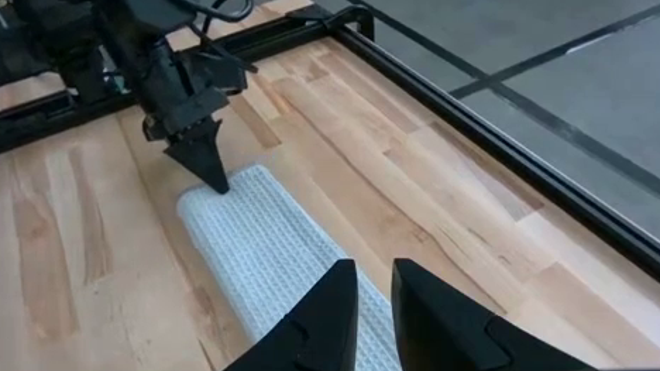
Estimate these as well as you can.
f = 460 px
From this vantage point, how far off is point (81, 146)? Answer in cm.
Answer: 59.7cm
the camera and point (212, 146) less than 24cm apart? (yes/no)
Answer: no
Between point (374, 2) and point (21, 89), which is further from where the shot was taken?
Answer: point (374, 2)
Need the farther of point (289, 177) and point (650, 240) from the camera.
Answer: point (289, 177)
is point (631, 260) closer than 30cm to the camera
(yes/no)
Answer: no
